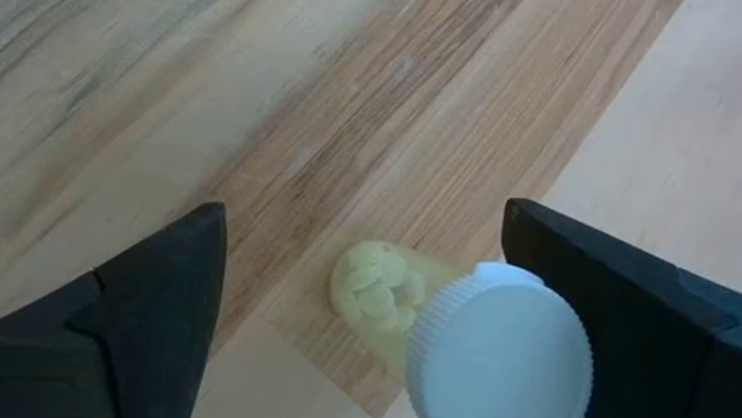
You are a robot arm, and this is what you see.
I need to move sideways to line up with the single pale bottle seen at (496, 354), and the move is 0.5 inches right.
